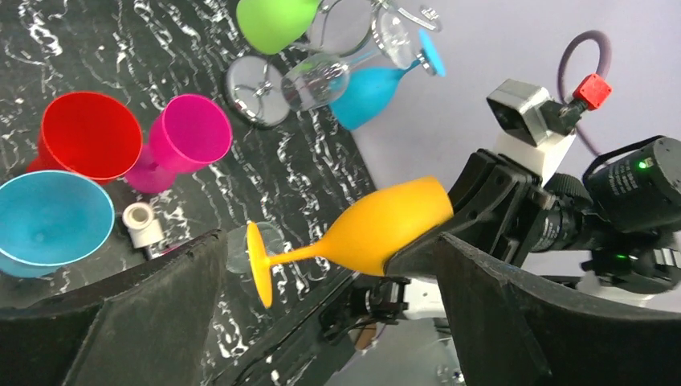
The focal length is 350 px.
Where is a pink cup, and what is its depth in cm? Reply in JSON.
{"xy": [190, 134], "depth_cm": 44.8}
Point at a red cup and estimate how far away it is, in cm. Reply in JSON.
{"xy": [91, 132], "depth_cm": 36.6}
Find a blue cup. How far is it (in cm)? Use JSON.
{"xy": [58, 215], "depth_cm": 34.7}
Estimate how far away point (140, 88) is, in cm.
52.8
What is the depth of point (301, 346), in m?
0.626
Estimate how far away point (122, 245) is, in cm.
46.2
